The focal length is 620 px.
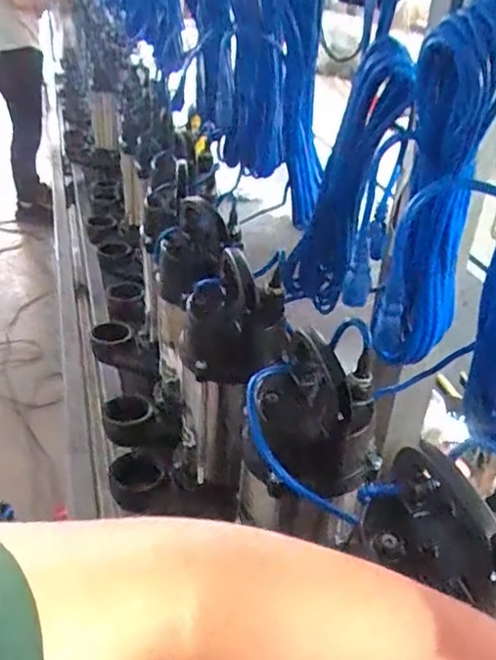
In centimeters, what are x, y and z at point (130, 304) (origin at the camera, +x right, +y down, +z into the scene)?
(-23.2, -4.9, 124.4)

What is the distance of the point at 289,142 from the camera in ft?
3.545

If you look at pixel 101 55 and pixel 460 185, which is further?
pixel 101 55

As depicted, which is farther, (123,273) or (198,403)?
(123,273)

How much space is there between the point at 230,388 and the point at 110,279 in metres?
0.710

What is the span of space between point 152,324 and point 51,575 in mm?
864

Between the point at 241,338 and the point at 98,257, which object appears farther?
the point at 98,257

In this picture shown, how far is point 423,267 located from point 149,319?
1.948 feet

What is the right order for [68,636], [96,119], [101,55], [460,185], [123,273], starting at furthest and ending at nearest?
1. [96,119]
2. [101,55]
3. [123,273]
4. [460,185]
5. [68,636]

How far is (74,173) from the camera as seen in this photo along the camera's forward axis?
7.501 feet

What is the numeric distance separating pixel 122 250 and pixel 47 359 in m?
1.255

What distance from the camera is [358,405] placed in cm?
56.4

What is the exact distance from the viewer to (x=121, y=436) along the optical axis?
3.043ft

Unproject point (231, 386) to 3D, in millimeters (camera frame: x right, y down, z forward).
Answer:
(-19, 65, 709)

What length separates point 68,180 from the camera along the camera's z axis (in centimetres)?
247.9

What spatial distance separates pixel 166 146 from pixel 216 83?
0.489 ft

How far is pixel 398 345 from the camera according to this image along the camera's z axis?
26.56 inches

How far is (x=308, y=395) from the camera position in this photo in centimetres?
56.9

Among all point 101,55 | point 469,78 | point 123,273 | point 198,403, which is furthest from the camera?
point 101,55

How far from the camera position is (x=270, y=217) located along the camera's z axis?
1.671 meters

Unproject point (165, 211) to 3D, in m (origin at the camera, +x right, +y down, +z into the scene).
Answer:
(-0.123, -0.176, 0.951)

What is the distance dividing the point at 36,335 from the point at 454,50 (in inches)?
94.47

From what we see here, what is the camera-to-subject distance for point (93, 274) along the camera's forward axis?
1581 mm
